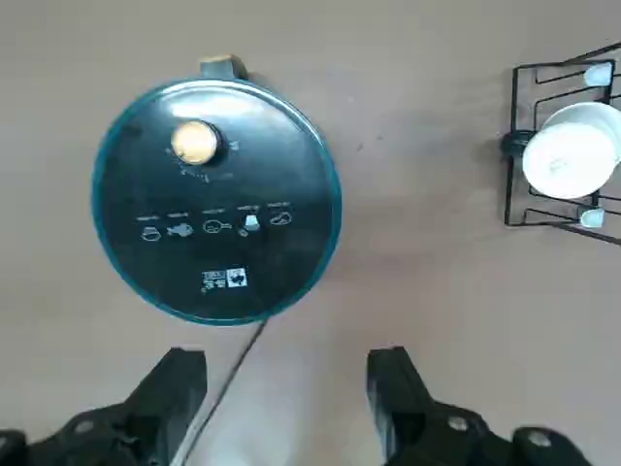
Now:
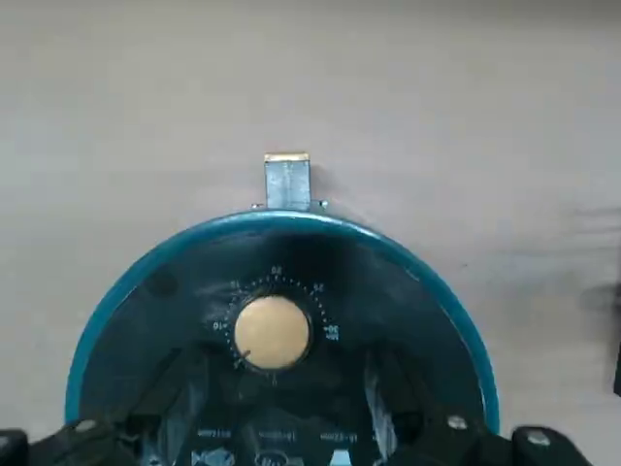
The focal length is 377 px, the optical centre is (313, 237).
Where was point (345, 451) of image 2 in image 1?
[253, 215]
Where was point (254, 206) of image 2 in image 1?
hidden
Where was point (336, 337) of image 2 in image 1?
[237, 148]
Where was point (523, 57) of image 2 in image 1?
out of view
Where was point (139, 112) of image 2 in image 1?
[104, 43]
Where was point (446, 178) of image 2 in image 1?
[357, 68]
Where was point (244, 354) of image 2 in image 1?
[182, 157]
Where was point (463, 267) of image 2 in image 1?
[378, 140]
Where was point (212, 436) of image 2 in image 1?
[177, 216]
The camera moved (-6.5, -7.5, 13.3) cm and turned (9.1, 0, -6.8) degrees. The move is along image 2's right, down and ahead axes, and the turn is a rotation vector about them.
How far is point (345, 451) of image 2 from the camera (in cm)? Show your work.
Same point in image 1: (253, 215)
Lens distortion: small
Without the rotation = (253, 215) rotated by (-9.1, 0, 6.8) degrees = (252, 268)
Parallax in y = 268 − 451 = -183 px
Pixels from centre = 268 − 237 = 31 px
Depth = (focal length × move down − pixels from centre × move ahead) / parallax = (377 × (-7.5) − 31 × 13.3) / (-183) = (-2827.5 − 412.3) / (-183) = -3239.8 / (-183) = 17.7 cm
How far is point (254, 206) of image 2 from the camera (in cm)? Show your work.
Same point in image 1: hidden, so can't triangulate
Estimated depth ≈ 42.7 cm
